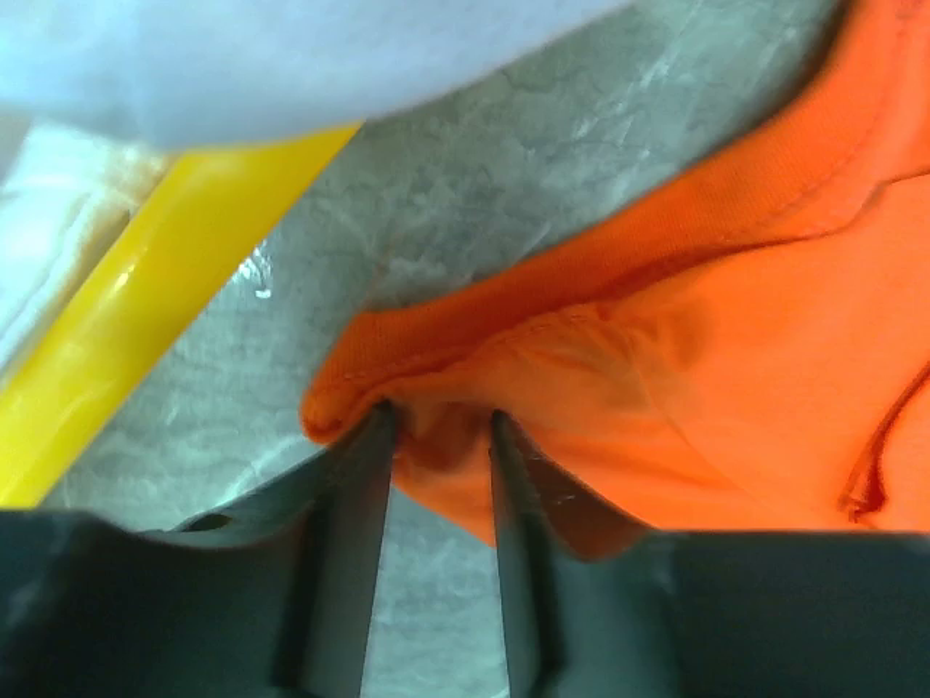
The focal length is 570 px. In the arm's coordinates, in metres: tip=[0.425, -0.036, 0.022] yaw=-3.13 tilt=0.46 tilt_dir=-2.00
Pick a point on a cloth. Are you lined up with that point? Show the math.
Cloth: pixel (715, 356)
Where the gripper would land: (440, 420)
Offset right in the picture ~ 0.076 m
Offset up in the picture ~ 0.013 m
Picture right, in the arm's axes = (cos(yaw), sin(yaw)) = (cos(-3.13), sin(-3.13)) = (-1.000, -0.012)
Picture up, in the arm's axes = (-sin(yaw), cos(yaw)) = (0.012, -1.000)
Move = offset right * picture right + offset up * picture up = 0.076 * (-1.000, -0.012) + 0.013 * (0.012, -1.000) = (-0.076, -0.014) m
New position = tip + move = (0.425, -0.036) + (-0.076, -0.014) = (0.349, -0.050) m
Distance to move = sqrt((-0.076)**2 + (-0.014)**2) = 0.077 m
Lined up (within 0.02 m)? 0.077 >= 0.02, so no
